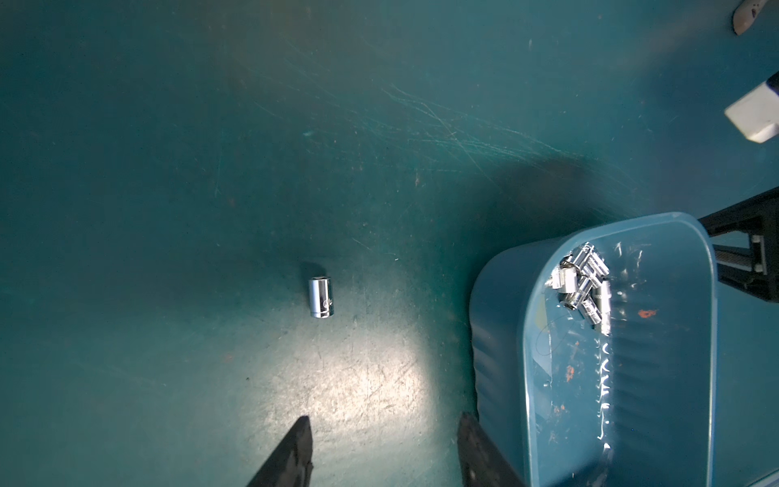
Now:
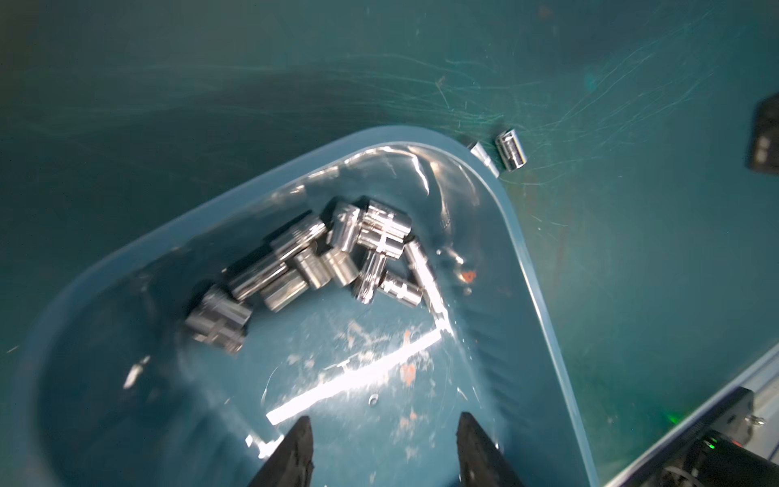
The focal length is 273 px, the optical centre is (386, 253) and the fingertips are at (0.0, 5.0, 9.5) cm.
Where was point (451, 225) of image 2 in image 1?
[639, 278]
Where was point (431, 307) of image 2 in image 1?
[601, 330]
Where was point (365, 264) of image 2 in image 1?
[579, 284]
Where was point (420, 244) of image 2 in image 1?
[610, 284]
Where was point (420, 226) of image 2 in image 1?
[613, 273]
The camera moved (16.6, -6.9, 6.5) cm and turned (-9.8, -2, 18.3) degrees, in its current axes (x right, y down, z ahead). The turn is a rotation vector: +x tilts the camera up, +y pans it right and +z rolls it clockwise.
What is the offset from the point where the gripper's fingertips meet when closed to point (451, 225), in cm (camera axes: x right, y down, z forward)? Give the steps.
Same point in image 1: (639, 278)
Lens distortion: small
With the camera's turn undone = (639, 278) rotated by (9.8, 2, -18.3) degrees = (651, 145)
Shift in x = 651 − 451 = 200 px
Pixels from centre = 651 − 386 = 265 px
Depth = (focal length × move right − pixels from centre × move ahead) ÷ shift = (273 × 16.6 − 265 × 6.5) ÷ 200 = (4531.8 − 1722.5) ÷ 200 = 2809.3 ÷ 200 = 14.0 cm
Right of the camera = (x − centre x) × depth ÷ focal length = (451 − 386) × 14.0 ÷ 273 = 3.3 cm
Down from the camera = (y − centre y) × depth ÷ focal length = (225 − 253) × 14.0 ÷ 273 = -1.4 cm
From the fingertips = (right, down, depth) − fingertips = (3.3, -1.4, 14.0) − (0.0, 5.0, 9.5) = (3.3, -6.4, 4.5) cm
Between the fingers? no
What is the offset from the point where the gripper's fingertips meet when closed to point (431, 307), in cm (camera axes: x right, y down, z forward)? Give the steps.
Same point in image 1: (601, 330)
Lens distortion: small
With the camera's turn undone = (601, 330) rotated by (9.8, 2, -18.3) degrees = (620, 211)
Shift in x = 620 − 431 = 189 px
Pixels from centre = 620 − 386 = 234 px
Depth = (focal length × move right − pixels from centre × move ahead) ÷ shift = (273 × 16.6 − 234 × 6.5) ÷ 189 = (4531.8 − 1521) ÷ 189 = 3010.8 ÷ 189 = 15.9 cm
Right of the camera ≈ 2.6 cm
Down from the camera ≈ 2.9 cm
From the fingertips = (right, down, depth) − fingertips = (2.6, 2.9, 15.9) − (0.0, 5.0, 9.5) = (2.6, -2.1, 6.4) cm
Between the fingers? no
